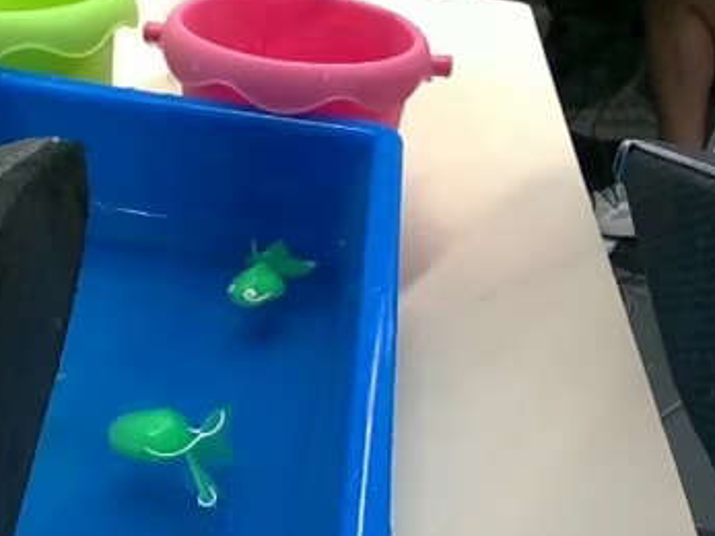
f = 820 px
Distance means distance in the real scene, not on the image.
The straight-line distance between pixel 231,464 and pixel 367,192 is 107 mm.
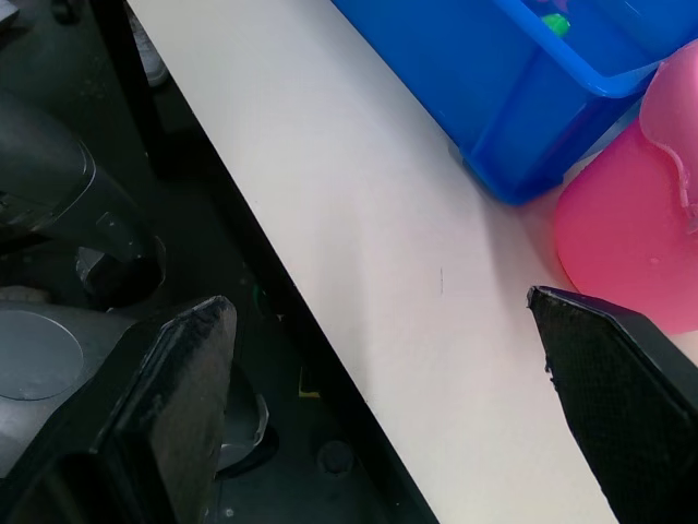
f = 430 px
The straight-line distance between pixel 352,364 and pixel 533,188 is 164 mm.
